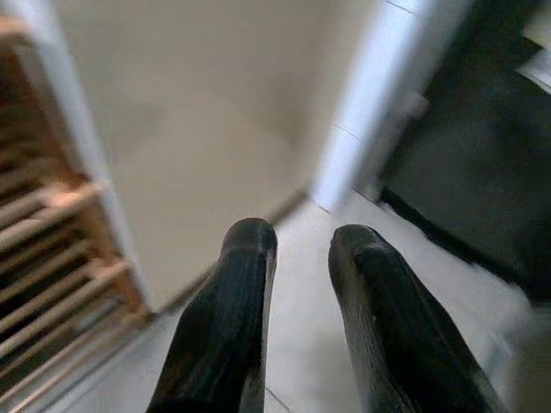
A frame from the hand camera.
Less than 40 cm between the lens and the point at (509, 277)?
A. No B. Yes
A
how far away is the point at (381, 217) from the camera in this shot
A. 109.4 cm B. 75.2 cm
A
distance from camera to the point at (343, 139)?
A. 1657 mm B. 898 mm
B
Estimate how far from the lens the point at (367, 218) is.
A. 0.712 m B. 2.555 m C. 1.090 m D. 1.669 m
C
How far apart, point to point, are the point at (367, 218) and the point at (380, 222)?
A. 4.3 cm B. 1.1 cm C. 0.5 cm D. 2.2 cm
A
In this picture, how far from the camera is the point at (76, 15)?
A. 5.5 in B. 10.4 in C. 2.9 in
B
